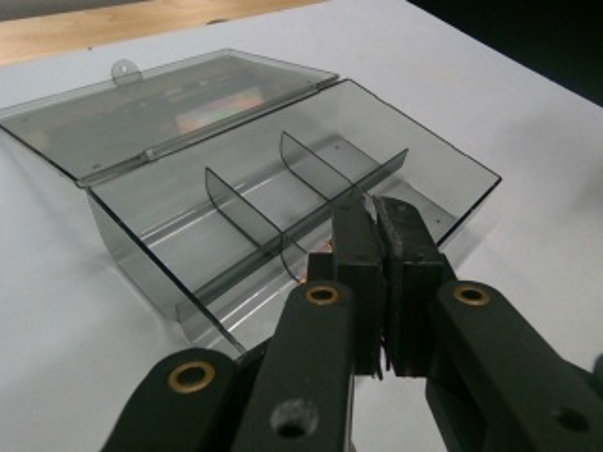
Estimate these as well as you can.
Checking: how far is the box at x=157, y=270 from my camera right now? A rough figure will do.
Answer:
around 161 millimeters
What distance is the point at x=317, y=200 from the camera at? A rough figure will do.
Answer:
around 260 millimeters
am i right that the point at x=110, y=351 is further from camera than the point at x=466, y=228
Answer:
no
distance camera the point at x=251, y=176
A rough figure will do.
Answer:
around 262 millimeters
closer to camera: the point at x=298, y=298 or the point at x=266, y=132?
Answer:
the point at x=298, y=298
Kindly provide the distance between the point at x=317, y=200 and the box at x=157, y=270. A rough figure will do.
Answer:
around 123 millimeters
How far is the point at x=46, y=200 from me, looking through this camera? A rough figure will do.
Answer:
around 226 millimeters
